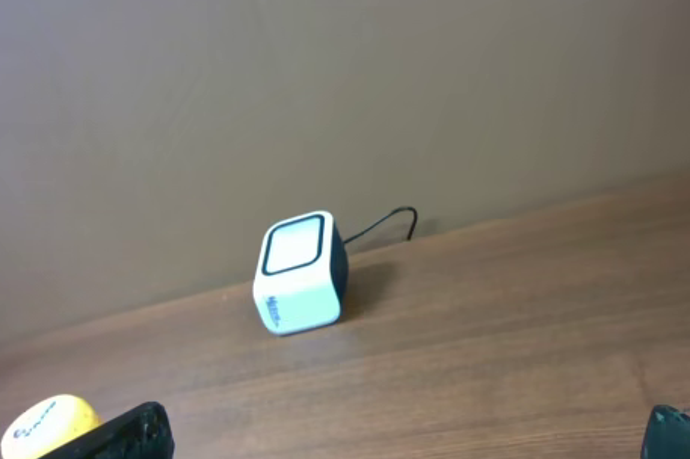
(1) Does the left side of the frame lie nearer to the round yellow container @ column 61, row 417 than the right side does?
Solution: yes
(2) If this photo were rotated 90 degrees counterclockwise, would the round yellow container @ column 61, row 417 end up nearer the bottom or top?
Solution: bottom
